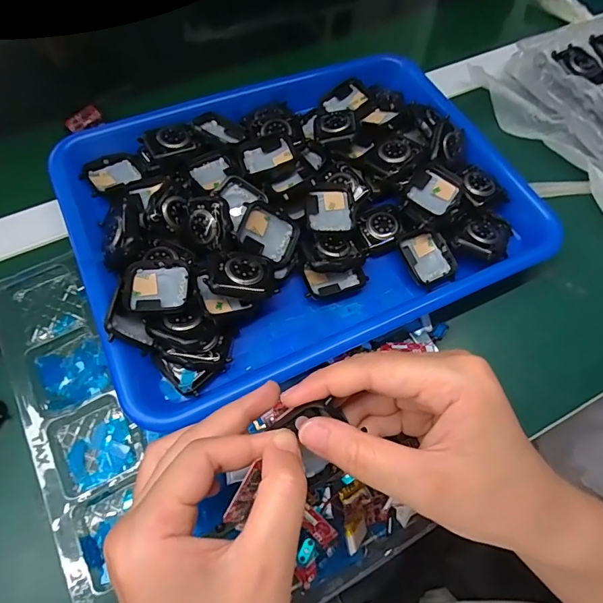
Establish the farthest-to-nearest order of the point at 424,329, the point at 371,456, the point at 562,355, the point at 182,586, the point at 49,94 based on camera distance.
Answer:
the point at 49,94 → the point at 562,355 → the point at 424,329 → the point at 371,456 → the point at 182,586

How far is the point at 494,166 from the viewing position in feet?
1.120

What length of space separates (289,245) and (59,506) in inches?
8.52

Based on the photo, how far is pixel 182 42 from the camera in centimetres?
102.1

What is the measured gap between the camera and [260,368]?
27.6 cm

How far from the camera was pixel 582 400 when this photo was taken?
319mm

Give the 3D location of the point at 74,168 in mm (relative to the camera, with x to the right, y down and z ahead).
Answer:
(-172, -101, 319)

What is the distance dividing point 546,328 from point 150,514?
0.320 meters

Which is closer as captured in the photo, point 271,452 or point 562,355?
point 271,452

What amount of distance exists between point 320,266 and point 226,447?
0.148m

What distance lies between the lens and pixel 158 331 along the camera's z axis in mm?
261

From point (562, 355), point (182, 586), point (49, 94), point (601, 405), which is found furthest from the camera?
point (49, 94)

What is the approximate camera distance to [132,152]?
341mm

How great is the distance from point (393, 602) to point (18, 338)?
34.1 cm

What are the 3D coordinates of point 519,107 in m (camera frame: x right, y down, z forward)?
(0.200, -0.178, 0.387)

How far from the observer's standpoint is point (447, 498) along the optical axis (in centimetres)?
16.4

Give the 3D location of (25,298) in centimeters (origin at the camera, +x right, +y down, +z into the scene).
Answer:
(-20.0, -0.2, 30.6)

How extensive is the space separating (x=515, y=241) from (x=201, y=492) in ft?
0.960

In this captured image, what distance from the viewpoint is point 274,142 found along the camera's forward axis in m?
0.327

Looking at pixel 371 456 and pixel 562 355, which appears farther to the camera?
pixel 562 355

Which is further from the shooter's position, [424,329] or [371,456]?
[424,329]

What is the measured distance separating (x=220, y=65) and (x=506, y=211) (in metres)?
0.957

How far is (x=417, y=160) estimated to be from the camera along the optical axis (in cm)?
32.0
